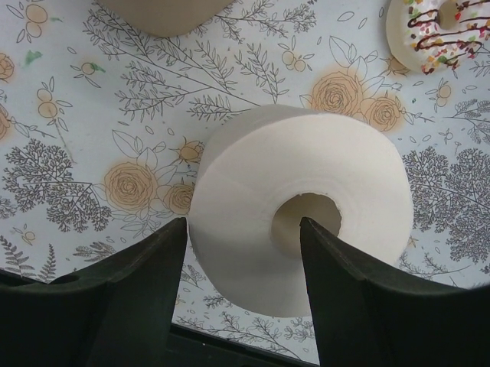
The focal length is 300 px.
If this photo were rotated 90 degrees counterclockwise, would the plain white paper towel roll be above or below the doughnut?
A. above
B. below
B
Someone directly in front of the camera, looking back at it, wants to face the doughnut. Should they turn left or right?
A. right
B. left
B
